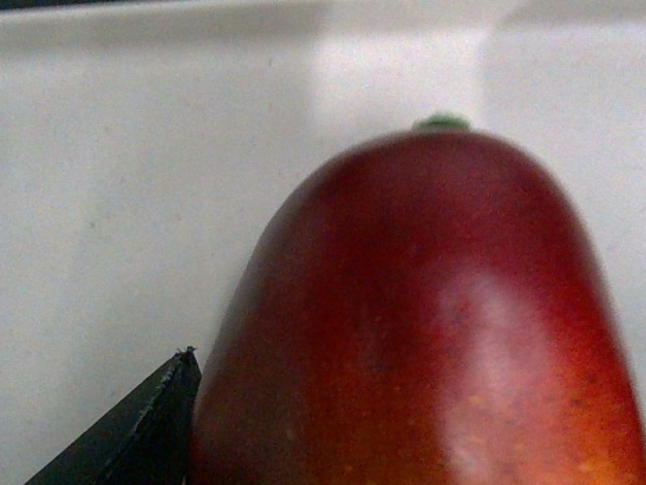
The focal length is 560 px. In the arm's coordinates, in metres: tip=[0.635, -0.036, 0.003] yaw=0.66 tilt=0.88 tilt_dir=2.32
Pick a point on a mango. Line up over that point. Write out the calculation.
Mango: pixel (430, 354)
Going straight down, the gripper lands at: (422, 364)
Offset right in the picture: about 0.002 m
Offset up in the picture: about -0.002 m
Picture right, in the arm's axes = (cos(yaw), sin(yaw)) = (cos(0.66), sin(0.66)) = (0.790, 0.613)
Picture up, in the arm's axes = (-sin(yaw), cos(yaw)) = (-0.613, 0.790)
Move = offset right * picture right + offset up * picture up = 0.002 * (0.790, 0.613) + (-0.002) * (-0.613, 0.790) = (0.003, 0.000) m
New position = tip + move = (0.635, -0.036) + (0.003, 0.000) = (0.638, -0.036) m
Distance to move = sqrt(0.003^2 + 0.000^2) = 0.003 m
Lined up before moving (within 0.02 m)? 0.003 < 0.02, so yes
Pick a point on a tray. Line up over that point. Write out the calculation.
Tray: pixel (124, 146)
Going straight down, the gripper lands at: (422, 364)
Offset right in the picture: about -0.068 m
Offset up in the picture: about 0.055 m
Picture right, in the arm's axes = (cos(yaw), sin(yaw)) = (cos(0.66), sin(0.66)) = (0.790, 0.613)
Picture up, in the arm's axes = (-sin(yaw), cos(yaw)) = (-0.613, 0.790)
Move = offset right * picture right + offset up * picture up = -0.068 * (0.790, 0.613) + 0.055 * (-0.613, 0.790) = (-0.087, 0.002) m
New position = tip + move = (0.635, -0.036) + (-0.087, 0.002) = (0.548, -0.034) m
Distance to move = sqrt((-0.087)^2 + 0.002^2) = 0.087 m
Lined up before moving (within 0.02 m)? 0.087 >= 0.02, so no
